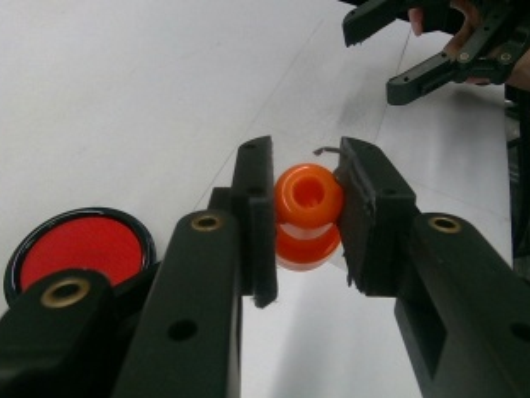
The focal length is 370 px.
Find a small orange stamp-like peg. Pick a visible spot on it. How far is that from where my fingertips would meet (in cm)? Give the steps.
Where the fingertips would meet: at (296, 188), depth ≈ 10.8 cm
Small orange stamp-like peg: at (308, 191), depth ≈ 10.7 cm
Ahead = object depth − fingertip depth = 10.7 − 10.8 = -0.1 cm
Right of the fingertips ≈ 0.3 cm
Down from the fingertips ≈ 0.1 cm
Distance = √(ahead² + right² + down²) = √((-0.1)² + 0.3² + 0.1²) = 0.3 cm
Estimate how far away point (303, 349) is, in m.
0.185
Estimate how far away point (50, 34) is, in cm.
30.6
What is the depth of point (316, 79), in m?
0.327
